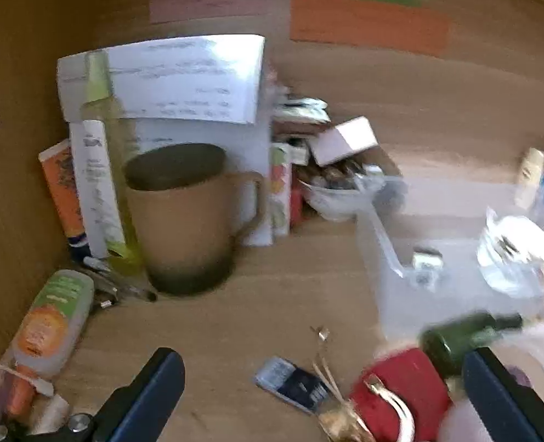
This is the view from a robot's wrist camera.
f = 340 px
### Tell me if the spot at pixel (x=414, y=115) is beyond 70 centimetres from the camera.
nope

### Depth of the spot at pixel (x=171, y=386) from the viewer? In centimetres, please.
9.5 centimetres

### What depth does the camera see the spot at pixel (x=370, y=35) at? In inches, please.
14.6 inches

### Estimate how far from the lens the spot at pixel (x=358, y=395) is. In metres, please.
0.176 metres

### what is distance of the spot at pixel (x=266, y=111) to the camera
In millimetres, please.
291 millimetres

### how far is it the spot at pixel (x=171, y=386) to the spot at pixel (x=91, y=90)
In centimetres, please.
25.7 centimetres

